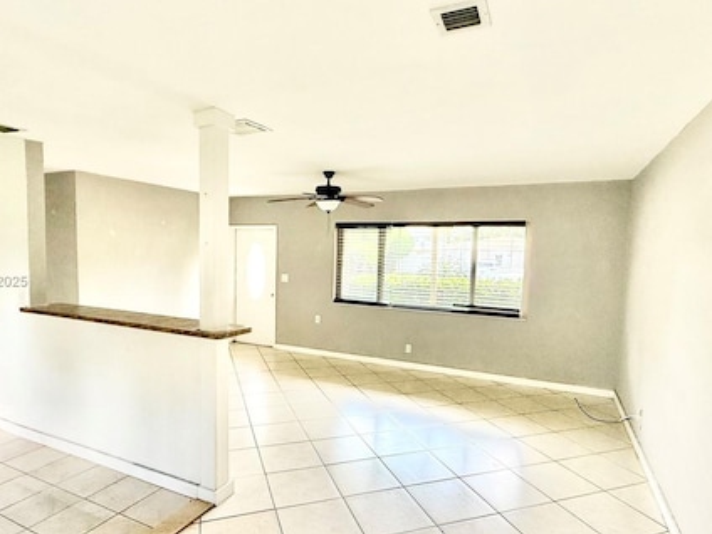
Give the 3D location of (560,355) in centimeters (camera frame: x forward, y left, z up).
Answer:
(495, -239, -105)

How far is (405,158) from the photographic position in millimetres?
3841

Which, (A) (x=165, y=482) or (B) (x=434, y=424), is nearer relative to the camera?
(A) (x=165, y=482)

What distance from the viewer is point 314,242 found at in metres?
6.32

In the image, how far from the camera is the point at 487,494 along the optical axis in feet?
9.08

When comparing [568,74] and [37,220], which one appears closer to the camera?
[568,74]

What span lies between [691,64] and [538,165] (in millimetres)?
2235

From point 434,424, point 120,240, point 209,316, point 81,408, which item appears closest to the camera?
point 209,316

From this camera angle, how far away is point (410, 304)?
576cm

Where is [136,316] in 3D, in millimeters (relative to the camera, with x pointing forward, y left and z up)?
(3033, 1605, -370)

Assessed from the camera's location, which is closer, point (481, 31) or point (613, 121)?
point (481, 31)

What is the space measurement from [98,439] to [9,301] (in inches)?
57.8

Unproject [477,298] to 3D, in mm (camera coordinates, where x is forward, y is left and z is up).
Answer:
(5382, -1550, -412)

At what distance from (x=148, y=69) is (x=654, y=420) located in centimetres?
385

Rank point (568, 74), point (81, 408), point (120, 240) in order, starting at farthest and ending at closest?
point (120, 240) → point (81, 408) → point (568, 74)

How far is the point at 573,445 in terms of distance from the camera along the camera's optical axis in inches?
139

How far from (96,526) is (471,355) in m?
4.27

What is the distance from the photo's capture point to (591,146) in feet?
10.9

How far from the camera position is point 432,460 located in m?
3.22

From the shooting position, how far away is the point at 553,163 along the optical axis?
4.00 metres

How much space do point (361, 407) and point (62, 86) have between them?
3.57 metres

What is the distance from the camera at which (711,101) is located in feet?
7.37

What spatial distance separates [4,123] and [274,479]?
3.13 metres
